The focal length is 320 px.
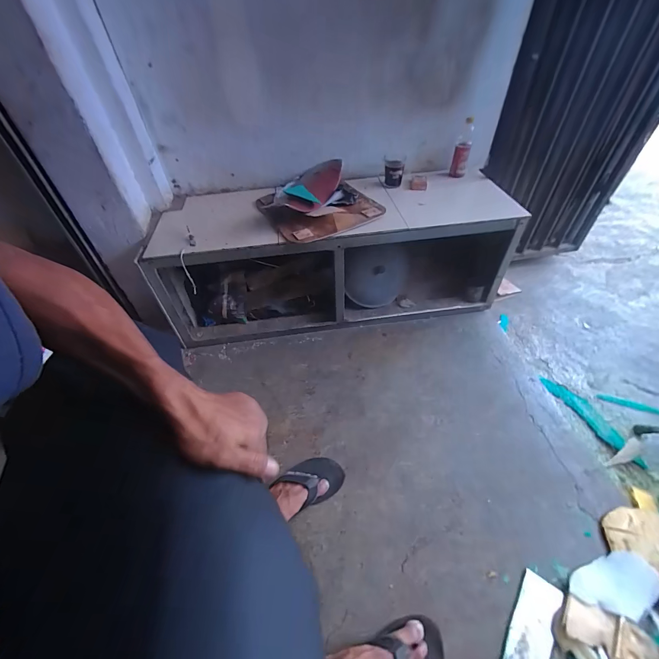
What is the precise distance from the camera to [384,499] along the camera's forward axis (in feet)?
2.677

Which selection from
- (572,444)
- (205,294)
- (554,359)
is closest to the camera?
(572,444)

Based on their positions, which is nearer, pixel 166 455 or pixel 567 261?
pixel 166 455

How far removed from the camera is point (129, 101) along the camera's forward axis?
920mm

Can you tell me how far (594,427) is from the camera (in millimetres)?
1061

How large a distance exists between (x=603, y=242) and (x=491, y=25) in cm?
142.4

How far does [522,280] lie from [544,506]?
3.655 feet

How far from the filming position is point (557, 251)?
1681 millimetres

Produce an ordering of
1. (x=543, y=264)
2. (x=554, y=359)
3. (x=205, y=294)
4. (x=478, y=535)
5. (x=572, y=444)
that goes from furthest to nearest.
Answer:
(x=543, y=264) → (x=554, y=359) → (x=205, y=294) → (x=572, y=444) → (x=478, y=535)

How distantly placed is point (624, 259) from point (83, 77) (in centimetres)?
246.4

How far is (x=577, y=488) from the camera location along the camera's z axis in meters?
0.812

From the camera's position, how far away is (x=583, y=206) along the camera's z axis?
1.562 metres

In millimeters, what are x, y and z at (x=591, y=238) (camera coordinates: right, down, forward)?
(1567, -542, 1899)

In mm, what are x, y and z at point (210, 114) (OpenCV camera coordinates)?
(-352, -637, 942)

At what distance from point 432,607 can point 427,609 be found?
0.013 m

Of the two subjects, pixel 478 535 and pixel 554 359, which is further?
pixel 554 359

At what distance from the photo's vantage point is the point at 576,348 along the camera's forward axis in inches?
51.68

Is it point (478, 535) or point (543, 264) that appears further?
point (543, 264)

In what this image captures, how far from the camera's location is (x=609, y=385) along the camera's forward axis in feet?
3.962

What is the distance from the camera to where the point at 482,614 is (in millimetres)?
650

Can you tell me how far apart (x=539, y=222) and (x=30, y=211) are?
2.053 metres

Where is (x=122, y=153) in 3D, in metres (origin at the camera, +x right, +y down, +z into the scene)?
(-0.593, -0.503, 0.909)

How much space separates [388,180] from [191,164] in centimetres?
67.6
